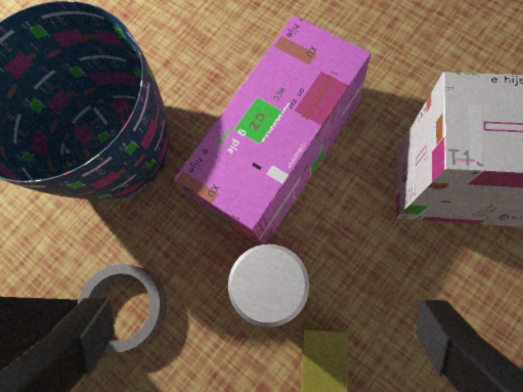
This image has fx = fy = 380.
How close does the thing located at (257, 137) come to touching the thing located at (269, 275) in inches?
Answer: 0.6 inches.
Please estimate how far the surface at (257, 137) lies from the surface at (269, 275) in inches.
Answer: 5.4 inches.
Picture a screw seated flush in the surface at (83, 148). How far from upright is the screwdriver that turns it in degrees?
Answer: 0°.
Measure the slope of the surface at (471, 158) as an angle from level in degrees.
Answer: 0°.
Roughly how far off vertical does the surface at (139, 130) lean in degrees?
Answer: 4°.
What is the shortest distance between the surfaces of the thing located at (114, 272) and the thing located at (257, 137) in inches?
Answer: 4.0 inches.
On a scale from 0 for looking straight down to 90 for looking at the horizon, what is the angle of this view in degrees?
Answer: 18°.
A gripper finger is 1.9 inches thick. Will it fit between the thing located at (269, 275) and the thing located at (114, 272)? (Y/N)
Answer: Y.
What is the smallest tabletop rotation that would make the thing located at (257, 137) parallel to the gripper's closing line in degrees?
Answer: 57°.
